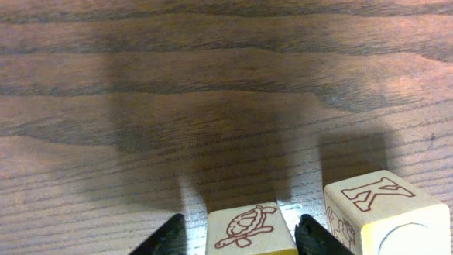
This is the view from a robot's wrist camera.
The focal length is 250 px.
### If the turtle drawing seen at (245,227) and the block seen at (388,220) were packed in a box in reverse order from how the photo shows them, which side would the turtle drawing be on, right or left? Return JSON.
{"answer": "right"}

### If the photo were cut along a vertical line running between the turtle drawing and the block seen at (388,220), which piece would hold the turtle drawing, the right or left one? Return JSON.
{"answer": "left"}

